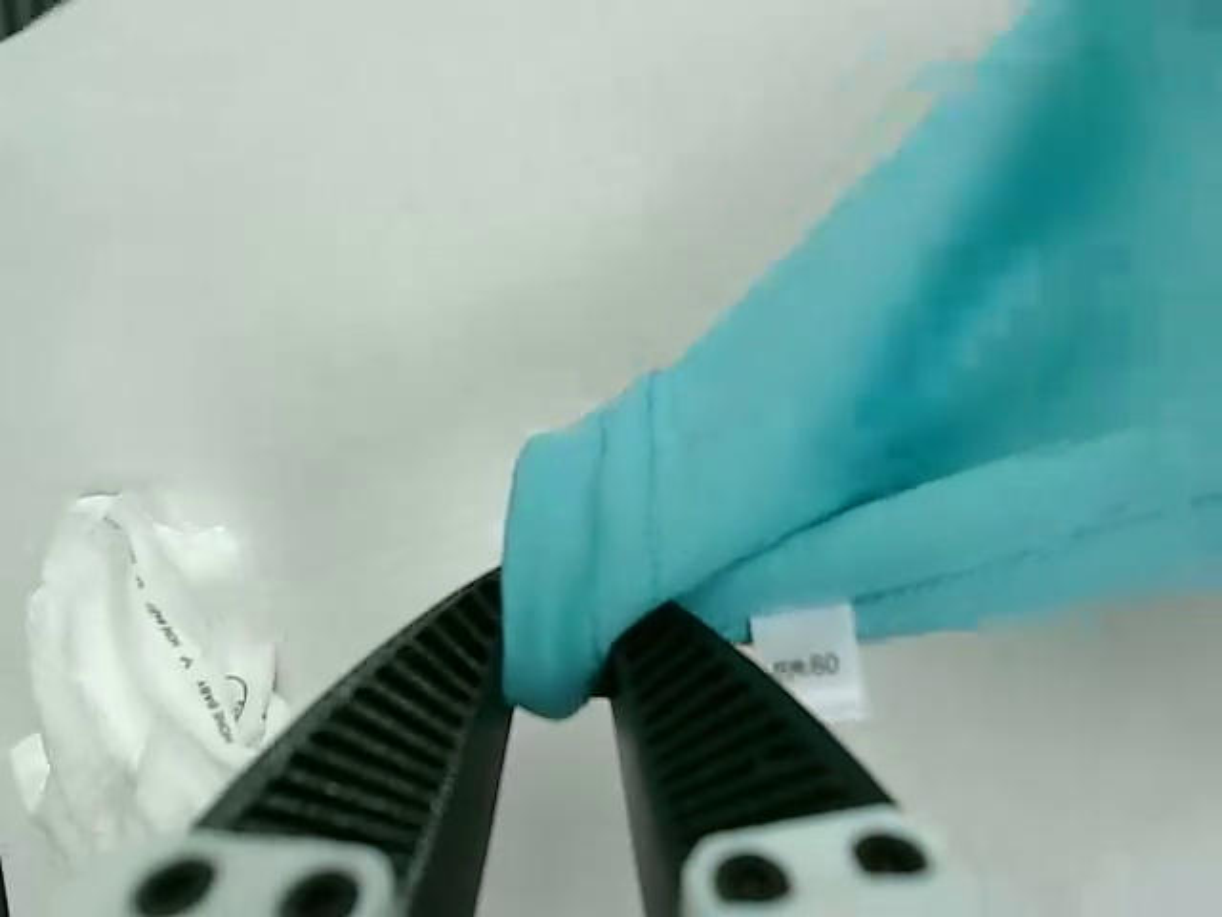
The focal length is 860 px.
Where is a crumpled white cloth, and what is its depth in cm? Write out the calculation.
Position in the image: (134, 652)
Edge pixels: (32, 671), (277, 696)
Apparent size = sqrt((277 - 32)^2 + (696 - 671)^2) = 246 px
Real size ≈ 9.7 cm
Distance = focal length * real size / apparent size = 860 * 9.7 / 246 = 33.9 cm
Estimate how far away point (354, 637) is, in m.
0.37
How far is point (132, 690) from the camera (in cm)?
35.2
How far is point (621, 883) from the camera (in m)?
0.32
